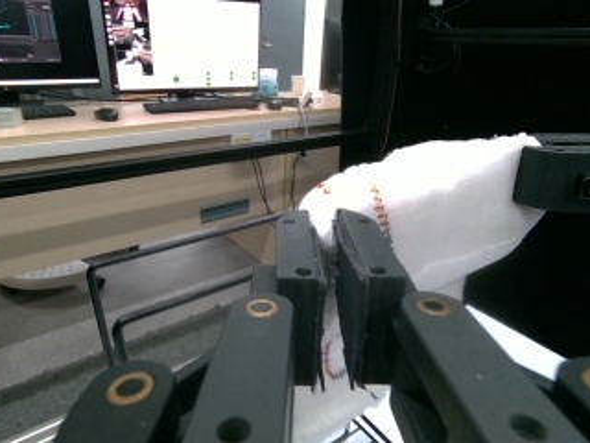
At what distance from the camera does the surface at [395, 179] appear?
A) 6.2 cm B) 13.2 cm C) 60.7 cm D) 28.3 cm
B
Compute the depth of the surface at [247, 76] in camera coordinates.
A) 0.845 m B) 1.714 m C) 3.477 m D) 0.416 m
B
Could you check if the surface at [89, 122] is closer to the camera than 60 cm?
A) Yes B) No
B
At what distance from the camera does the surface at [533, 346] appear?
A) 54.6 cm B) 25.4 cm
A
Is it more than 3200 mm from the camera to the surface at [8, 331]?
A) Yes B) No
B
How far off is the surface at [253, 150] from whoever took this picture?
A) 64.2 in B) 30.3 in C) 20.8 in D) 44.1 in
D
